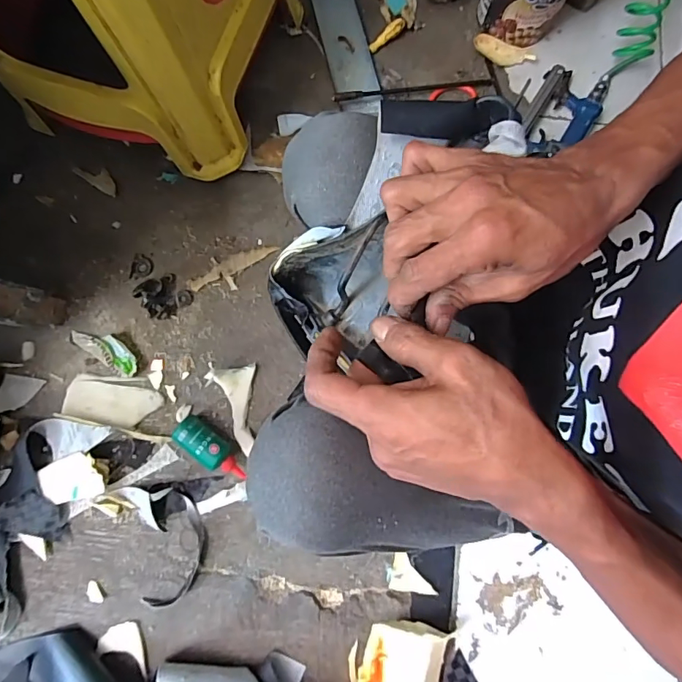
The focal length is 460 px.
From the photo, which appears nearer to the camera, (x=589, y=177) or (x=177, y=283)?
(x=589, y=177)

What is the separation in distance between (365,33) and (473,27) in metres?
0.19

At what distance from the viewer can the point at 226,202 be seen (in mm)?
702

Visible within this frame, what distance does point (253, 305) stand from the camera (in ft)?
2.29

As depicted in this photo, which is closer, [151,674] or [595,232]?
[595,232]

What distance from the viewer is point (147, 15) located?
416 mm

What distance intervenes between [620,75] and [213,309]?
0.80 m

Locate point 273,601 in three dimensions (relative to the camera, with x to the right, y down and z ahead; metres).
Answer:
(-0.089, 0.334, 0.671)

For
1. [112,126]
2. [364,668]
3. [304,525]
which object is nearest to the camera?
[304,525]

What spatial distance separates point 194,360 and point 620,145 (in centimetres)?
59.4

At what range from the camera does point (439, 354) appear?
24.6cm

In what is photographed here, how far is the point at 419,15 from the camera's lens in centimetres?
73.4

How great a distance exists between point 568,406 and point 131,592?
612mm

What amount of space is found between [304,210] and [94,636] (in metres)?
0.64

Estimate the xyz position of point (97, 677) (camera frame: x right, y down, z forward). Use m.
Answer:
(-0.299, 0.402, 0.639)

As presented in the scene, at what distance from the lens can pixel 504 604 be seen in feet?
2.17

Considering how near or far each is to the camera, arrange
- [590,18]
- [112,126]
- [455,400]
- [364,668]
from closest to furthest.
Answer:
[455,400], [112,126], [364,668], [590,18]

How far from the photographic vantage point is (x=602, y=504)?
0.800 ft

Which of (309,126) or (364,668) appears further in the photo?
(364,668)

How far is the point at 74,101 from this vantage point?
0.55 metres

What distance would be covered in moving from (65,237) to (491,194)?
0.69 m

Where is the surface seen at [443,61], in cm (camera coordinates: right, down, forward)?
(17.9, -49.3, 73.1)

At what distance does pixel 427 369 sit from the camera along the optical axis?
253 millimetres
